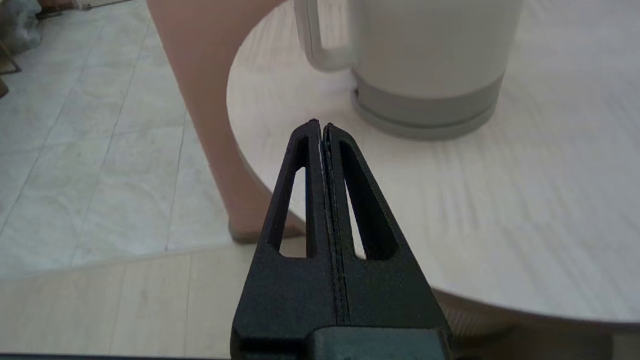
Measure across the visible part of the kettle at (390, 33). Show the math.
True span ≈ 17.2 cm
Endpoints: (299, 33), (515, 33)
Span in pixels = 515 - 299 = 216 px
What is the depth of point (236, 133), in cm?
40.6
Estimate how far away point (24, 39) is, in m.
2.24
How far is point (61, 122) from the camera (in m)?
1.78
